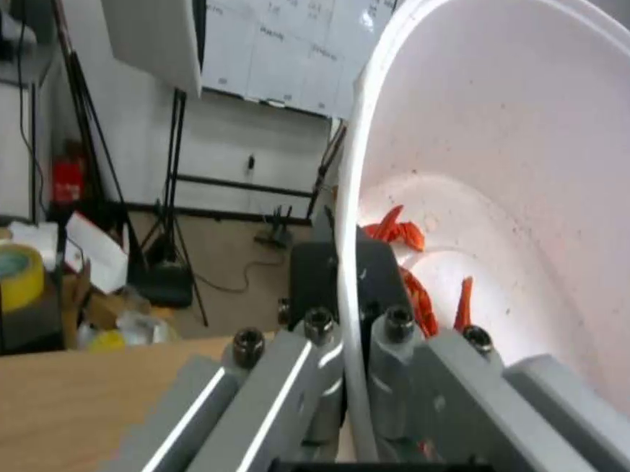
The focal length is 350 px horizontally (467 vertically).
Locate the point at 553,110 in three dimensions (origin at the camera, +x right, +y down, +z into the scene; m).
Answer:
(0.144, -0.057, 0.214)

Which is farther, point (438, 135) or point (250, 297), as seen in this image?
point (250, 297)

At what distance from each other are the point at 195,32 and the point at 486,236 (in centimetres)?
136.0

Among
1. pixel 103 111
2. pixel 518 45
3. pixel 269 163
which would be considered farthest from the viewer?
pixel 269 163

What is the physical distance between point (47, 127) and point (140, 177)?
954mm

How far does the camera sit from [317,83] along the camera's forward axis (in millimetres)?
2794

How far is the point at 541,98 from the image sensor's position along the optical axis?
8.31 inches

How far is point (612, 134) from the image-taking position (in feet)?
0.68

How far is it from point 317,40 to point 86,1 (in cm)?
152.4

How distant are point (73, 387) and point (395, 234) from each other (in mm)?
481

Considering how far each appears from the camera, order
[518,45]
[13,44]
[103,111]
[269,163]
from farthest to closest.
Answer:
[269,163], [103,111], [13,44], [518,45]

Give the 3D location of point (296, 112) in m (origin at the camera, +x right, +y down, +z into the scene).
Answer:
(-0.159, -0.788, 2.956)

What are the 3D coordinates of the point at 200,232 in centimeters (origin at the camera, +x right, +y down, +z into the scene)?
(-91.1, -2.3, 275.1)

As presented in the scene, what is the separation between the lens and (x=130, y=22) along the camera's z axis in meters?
1.37

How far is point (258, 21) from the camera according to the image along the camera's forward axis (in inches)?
94.12

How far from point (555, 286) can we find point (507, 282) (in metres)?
0.03

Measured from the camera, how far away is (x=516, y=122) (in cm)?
21.9

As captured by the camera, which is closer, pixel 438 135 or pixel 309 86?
pixel 438 135

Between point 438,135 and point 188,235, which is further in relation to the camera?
point 188,235

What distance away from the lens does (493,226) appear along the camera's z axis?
0.775ft

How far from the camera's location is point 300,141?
308.3cm

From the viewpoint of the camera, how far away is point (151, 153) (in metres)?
2.56

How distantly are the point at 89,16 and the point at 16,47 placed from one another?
2.514 feet
